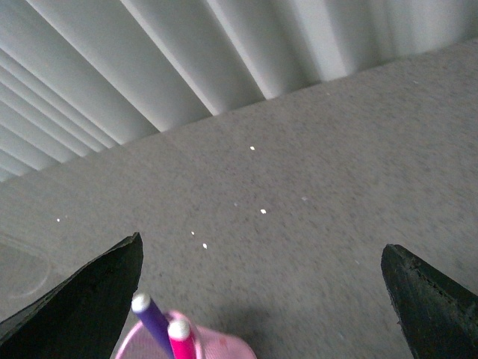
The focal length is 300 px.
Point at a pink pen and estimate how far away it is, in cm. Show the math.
Pixel: (180, 333)
Edges: (170, 341), (193, 337)
Size in the image = √((193 - 170)² + (341 - 337)²) = 23 px
Actual size ≈ 1.5 cm
Depth = focal length × actual size / size in the image = 300 × 1.5 / 23 = 19.6 cm
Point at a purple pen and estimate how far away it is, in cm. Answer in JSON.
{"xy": [145, 308], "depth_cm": 21.7}
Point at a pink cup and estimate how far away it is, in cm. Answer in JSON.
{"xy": [213, 344], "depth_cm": 23.5}
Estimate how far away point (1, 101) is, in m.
0.64
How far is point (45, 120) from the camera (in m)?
0.67
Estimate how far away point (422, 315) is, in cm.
8.1
